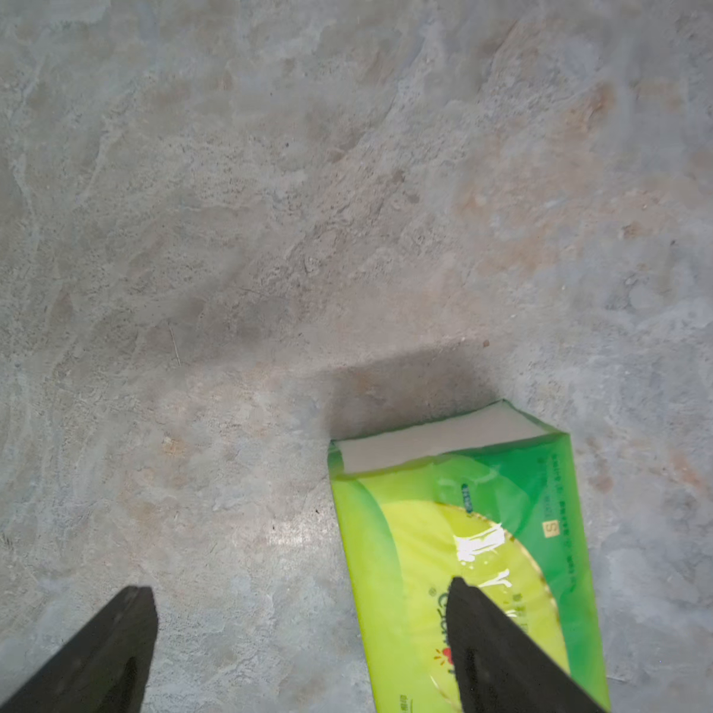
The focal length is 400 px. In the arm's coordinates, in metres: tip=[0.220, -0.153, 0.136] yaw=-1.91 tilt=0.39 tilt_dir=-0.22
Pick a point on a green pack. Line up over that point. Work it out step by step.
Green pack: pixel (454, 494)
Going straight down, the gripper lands at: (315, 449)
Offset right in the picture ≈ 0.054 m
Offset up in the picture ≈ 0.002 m
Picture right, in the arm's axes = (cos(yaw), sin(yaw)) = (cos(-1.91), sin(-1.91)) = (-0.333, -0.943)
Picture up, in the arm's axes = (-sin(yaw), cos(yaw)) = (0.943, -0.333)
Move = offset right · picture right + offset up · picture up = 0.054 · (-0.333, -0.943) + 0.002 · (0.943, -0.333) = (-0.016, -0.052) m
Target = tip + move = (0.220, -0.153) + (-0.016, -0.052) = (0.204, -0.205) m
Distance to move = √((-0.016)² + (-0.052)²) = 0.054 m
Already lined up (within 0.02 m)? 0.054 ≥ 0.02, so no
